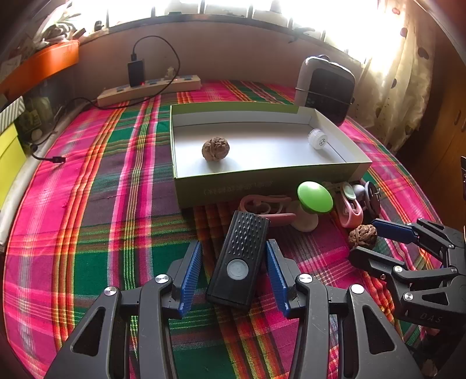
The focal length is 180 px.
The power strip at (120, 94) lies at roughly 30.0 cm from the camera.
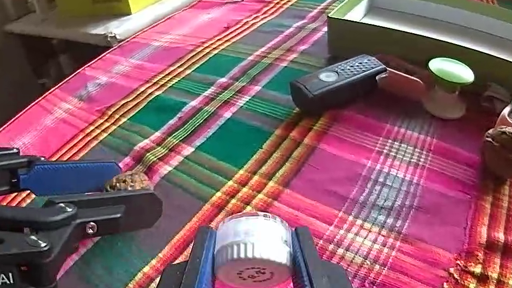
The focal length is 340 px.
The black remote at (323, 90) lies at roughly 20.3 cm from the camera.
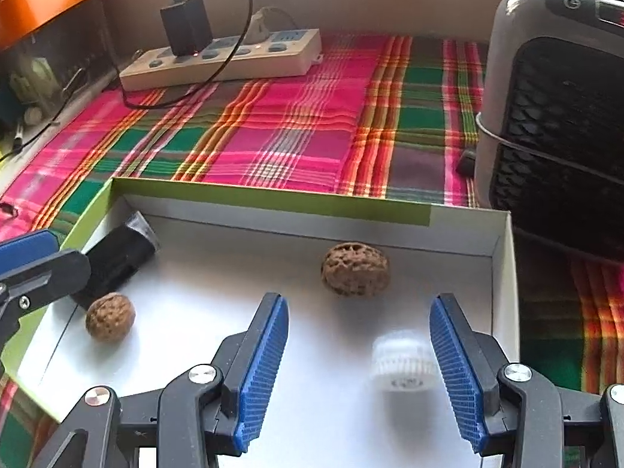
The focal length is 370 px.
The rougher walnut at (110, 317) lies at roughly 15.2 cm from the camera.
